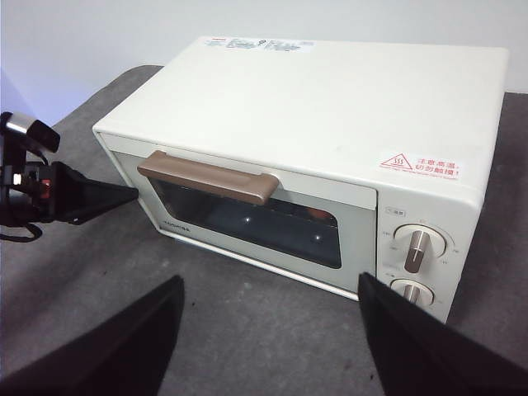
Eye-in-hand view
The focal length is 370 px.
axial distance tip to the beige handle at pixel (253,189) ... 17 cm
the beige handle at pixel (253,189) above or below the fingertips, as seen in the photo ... above
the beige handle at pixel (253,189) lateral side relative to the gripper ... left
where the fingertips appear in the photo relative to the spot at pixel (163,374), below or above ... above
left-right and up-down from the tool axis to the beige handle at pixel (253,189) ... 1 cm to the left, 3 cm down
